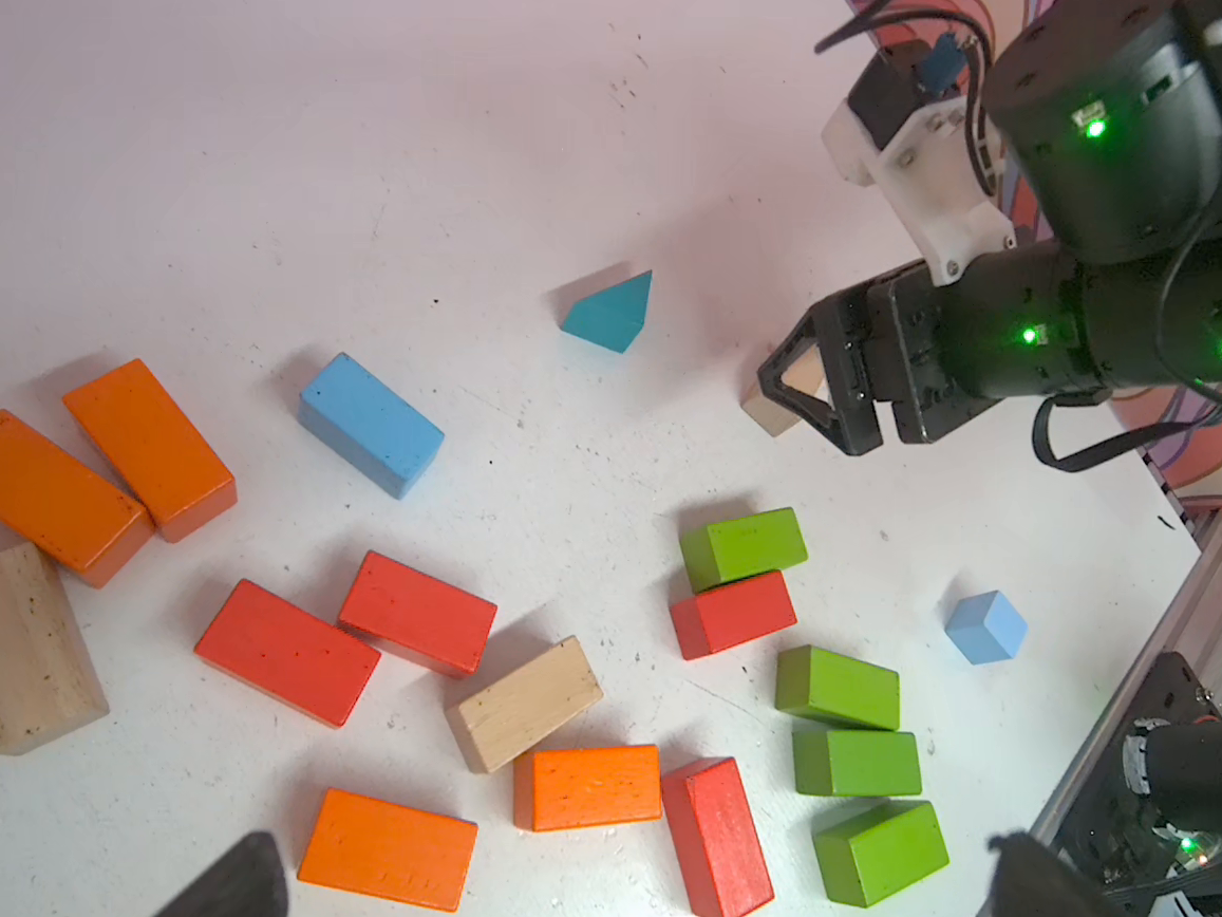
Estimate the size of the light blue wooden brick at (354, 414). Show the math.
True size ≈ 6.0 cm
Edge pixels: (312, 380), (423, 469)
Size in the image = sqrt((423 - 312)^2 + (469 - 380)^2) = 142 px
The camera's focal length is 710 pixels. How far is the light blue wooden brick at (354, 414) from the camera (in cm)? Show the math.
Distance = focal length * true size / size in the image = 710 * 6.0 / 142 = 30.0 cm
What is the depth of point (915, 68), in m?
0.292
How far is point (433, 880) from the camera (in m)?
0.265
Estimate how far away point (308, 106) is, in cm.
38.1
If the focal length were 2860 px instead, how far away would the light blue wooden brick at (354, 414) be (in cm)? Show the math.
Distance = focal length * true size / size in the image = 2860 * 6.0 / 142 = 120.8 cm
